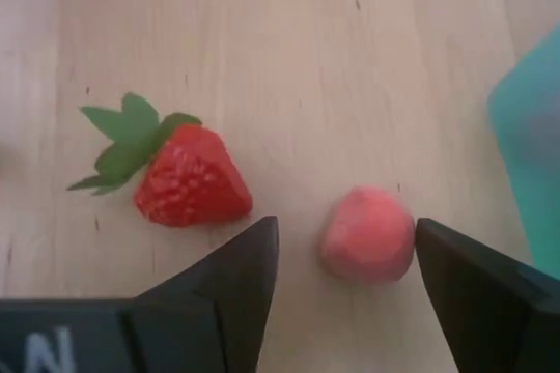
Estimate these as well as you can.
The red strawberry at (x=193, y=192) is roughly 3.0 cm across.
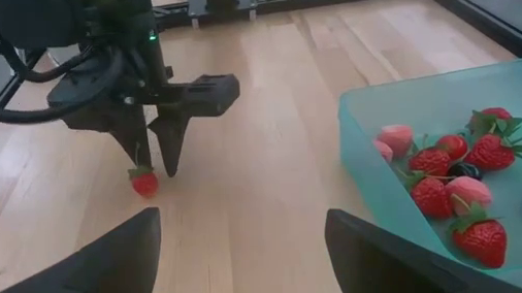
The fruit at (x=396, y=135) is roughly 2.8 cm across.
